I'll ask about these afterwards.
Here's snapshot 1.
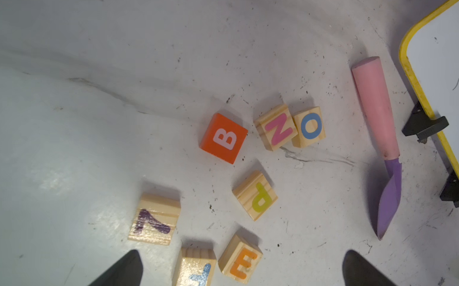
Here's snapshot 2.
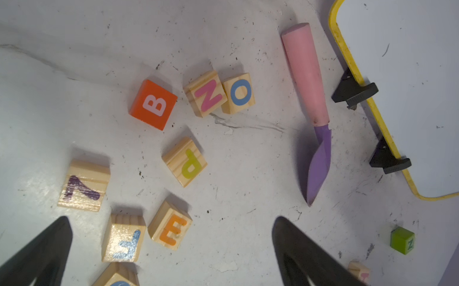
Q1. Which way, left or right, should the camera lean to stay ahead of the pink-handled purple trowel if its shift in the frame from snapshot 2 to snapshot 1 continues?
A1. Right

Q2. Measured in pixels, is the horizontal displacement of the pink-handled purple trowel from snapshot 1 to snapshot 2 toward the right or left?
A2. Left

